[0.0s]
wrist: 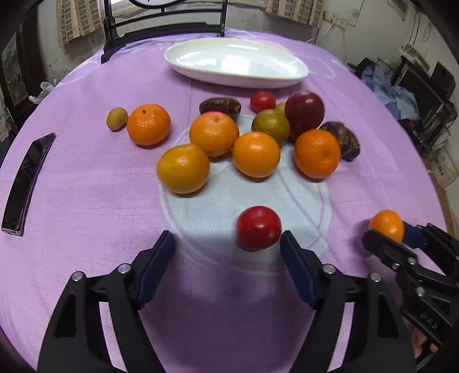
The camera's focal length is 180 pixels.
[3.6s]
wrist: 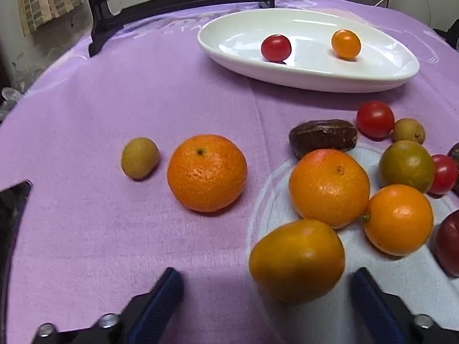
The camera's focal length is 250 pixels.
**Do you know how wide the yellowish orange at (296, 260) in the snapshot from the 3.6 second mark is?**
1.5 in

